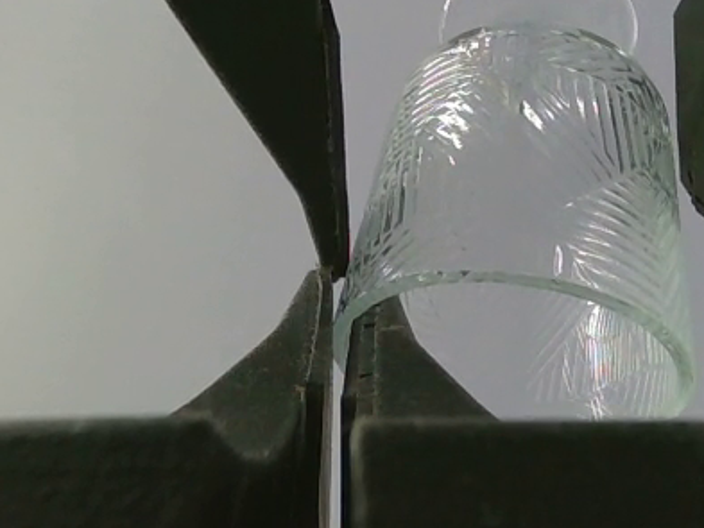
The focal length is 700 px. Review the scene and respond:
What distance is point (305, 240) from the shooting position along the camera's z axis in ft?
1.73

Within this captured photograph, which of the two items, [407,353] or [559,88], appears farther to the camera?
[559,88]

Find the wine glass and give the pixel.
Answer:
(534, 188)

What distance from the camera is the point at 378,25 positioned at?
522mm

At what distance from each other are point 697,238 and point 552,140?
0.41m

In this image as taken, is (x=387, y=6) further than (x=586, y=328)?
Yes

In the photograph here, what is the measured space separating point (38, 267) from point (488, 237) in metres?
0.58

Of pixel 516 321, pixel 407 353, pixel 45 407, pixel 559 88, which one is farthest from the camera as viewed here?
pixel 45 407

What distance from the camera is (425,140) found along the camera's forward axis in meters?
0.14

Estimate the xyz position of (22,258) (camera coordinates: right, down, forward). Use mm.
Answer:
(-284, -6, 623)

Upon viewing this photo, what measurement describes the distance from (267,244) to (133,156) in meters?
0.14

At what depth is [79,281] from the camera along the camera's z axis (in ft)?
1.98

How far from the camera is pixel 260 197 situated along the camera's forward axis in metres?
0.54

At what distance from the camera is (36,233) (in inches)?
24.24

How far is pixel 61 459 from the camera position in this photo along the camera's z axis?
0.03 meters

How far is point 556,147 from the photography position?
124 mm

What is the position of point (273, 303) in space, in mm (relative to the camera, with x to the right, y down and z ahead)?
(-59, 29, 540)

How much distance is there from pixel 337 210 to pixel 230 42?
40 mm
